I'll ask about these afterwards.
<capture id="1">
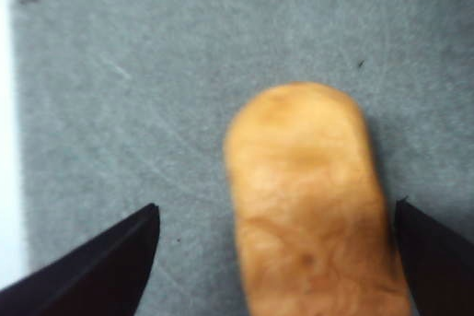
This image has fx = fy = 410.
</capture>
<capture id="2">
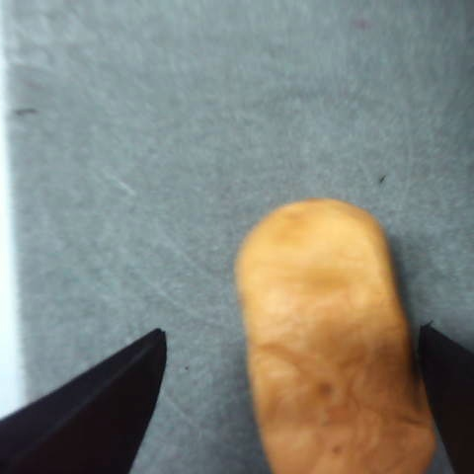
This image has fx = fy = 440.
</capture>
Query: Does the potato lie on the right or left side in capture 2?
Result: Right.
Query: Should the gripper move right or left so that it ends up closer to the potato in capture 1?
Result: Right.
